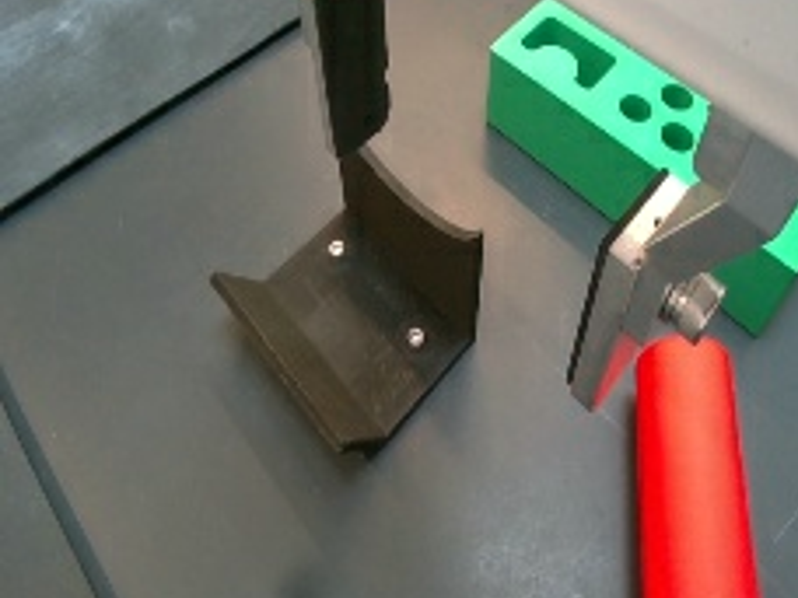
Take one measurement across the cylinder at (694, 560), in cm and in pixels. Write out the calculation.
Actual size: about 4.8 cm
Opposite edges: (643, 563), (754, 557)
Size in pixels = sqrt((754 - 643)^2 + (563 - 557)^2) = 111 px
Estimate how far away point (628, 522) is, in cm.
29.4
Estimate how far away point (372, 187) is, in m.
0.337
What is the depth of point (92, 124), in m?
0.408
